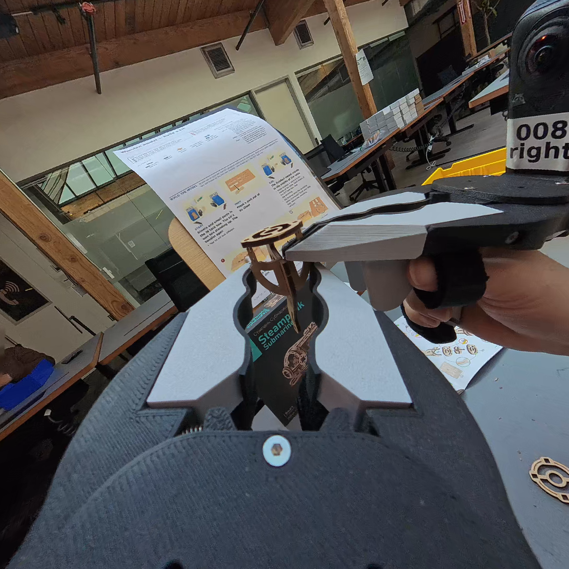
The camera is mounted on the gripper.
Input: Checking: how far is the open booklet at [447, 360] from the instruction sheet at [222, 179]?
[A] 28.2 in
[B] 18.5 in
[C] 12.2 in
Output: [B]
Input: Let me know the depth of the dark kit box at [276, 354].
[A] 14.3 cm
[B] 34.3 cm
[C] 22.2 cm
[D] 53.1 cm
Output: [B]
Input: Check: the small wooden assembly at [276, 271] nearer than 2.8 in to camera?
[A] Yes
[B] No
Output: [B]
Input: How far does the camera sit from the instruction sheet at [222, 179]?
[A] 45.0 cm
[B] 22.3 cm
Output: [A]
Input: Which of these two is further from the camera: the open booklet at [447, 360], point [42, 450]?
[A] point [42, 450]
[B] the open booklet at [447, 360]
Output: [A]
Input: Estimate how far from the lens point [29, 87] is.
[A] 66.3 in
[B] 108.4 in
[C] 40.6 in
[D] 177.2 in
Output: [B]
